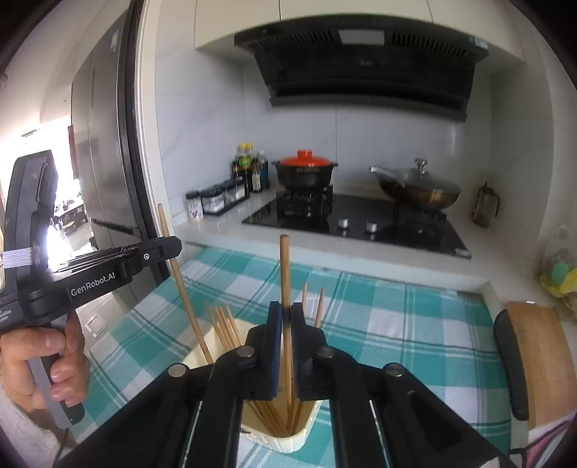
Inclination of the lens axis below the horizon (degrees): 27
